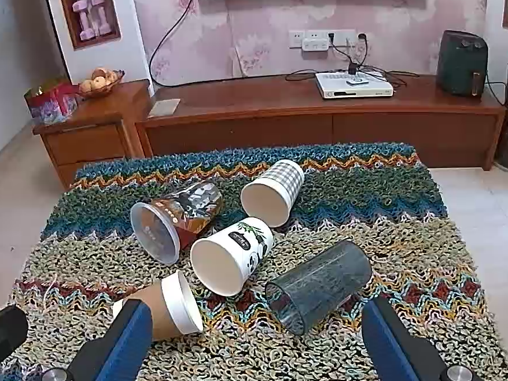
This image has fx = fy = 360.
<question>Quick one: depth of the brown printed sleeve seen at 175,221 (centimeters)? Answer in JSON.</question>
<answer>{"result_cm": 42.6}</answer>
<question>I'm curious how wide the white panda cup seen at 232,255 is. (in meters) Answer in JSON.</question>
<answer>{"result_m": 0.062}</answer>
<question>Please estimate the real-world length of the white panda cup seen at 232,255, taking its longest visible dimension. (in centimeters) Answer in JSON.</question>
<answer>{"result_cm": 10.1}</answer>
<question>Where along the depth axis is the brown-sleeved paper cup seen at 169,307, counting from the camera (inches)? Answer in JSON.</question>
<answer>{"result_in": 13.2}</answer>
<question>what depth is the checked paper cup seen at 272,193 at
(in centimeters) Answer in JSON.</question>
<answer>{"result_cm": 45.7}</answer>
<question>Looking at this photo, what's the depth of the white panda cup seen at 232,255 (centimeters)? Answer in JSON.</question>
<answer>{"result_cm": 36.5}</answer>
